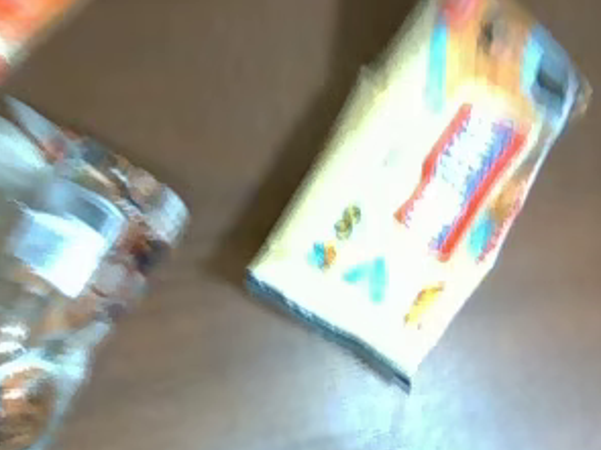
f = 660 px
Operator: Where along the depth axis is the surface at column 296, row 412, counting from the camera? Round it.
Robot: 38 cm
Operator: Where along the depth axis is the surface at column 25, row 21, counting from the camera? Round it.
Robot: 27 cm
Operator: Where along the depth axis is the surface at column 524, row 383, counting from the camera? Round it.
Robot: 47 cm
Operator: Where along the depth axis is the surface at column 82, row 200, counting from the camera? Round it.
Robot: 30 cm
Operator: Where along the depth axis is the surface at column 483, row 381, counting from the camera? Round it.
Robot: 45 cm
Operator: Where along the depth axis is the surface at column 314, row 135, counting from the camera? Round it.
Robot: 38 cm
